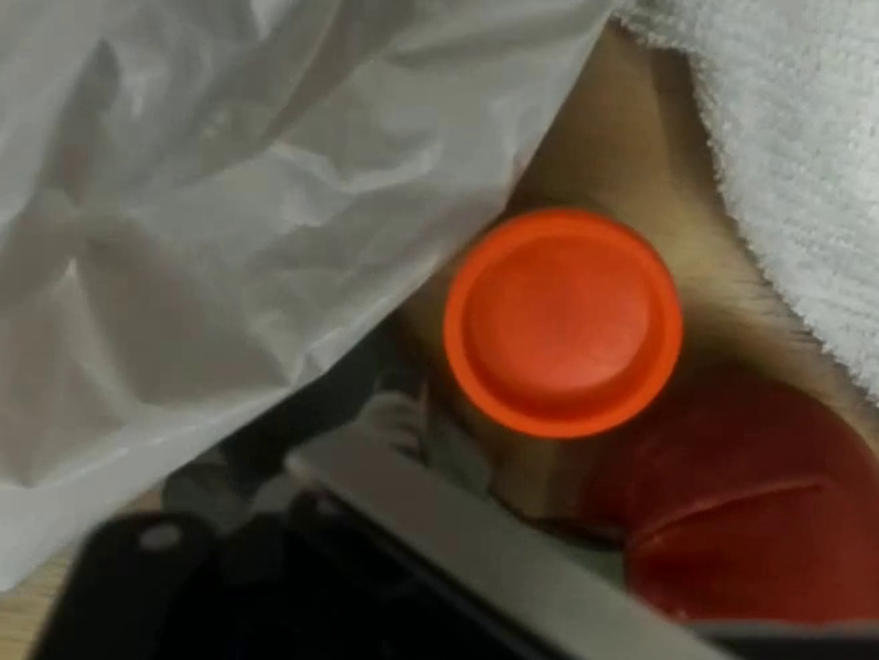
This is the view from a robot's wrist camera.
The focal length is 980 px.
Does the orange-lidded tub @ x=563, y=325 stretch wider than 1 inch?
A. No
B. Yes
B. Yes
